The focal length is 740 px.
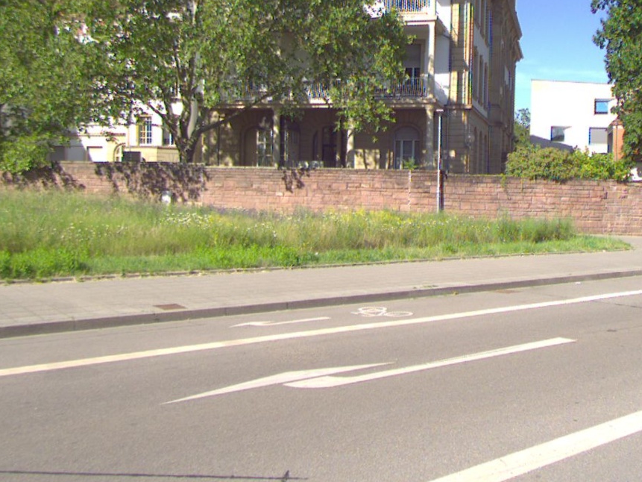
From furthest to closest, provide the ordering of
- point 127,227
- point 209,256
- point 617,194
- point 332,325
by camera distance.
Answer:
point 617,194 → point 127,227 → point 209,256 → point 332,325

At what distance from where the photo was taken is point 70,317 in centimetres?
889

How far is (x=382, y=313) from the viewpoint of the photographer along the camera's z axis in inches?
401

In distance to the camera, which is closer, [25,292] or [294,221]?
[25,292]

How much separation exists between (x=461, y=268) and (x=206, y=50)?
51.0 ft

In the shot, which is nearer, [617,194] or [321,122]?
[617,194]

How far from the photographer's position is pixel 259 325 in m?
9.15

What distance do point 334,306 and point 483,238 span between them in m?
10.1

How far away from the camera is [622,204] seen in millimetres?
29771

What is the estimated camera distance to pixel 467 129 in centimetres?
4150

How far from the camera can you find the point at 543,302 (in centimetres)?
1143

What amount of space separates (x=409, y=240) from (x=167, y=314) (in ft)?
32.7

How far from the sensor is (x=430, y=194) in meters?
29.8

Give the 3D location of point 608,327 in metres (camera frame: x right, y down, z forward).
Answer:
(3.60, 1.03, 9.09)

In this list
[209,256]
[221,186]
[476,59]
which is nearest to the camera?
[209,256]

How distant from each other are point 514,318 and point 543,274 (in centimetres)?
488

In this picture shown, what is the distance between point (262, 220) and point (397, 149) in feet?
85.5

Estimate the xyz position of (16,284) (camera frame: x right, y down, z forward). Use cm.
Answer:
(-437, 60, 1098)

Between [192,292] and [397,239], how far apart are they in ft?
27.2

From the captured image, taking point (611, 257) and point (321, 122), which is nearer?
point (611, 257)

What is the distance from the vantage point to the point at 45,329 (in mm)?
8699

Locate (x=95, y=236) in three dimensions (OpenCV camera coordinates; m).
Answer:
(-4.15, -0.10, 13.96)

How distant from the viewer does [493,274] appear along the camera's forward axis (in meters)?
14.2
